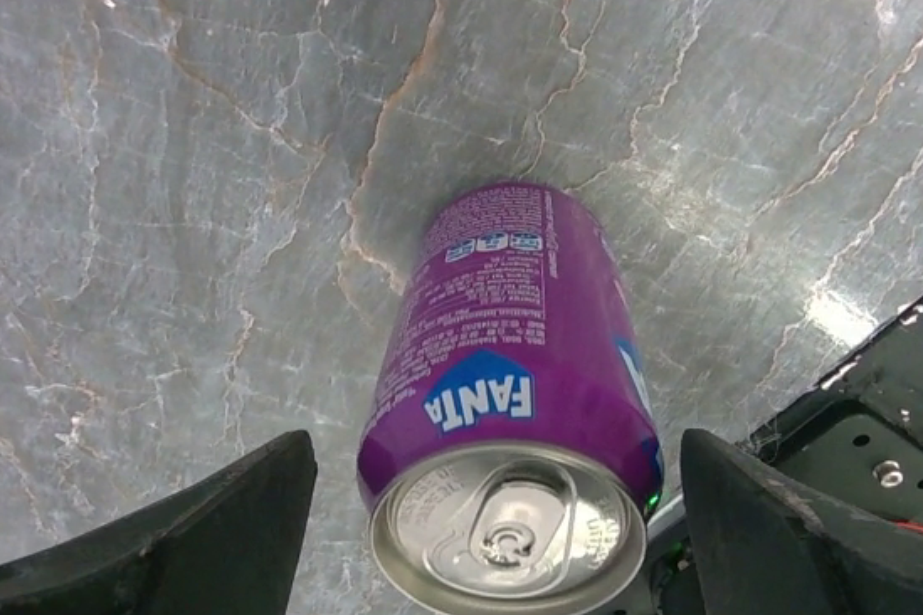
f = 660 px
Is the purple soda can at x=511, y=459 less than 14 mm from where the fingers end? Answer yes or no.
No.
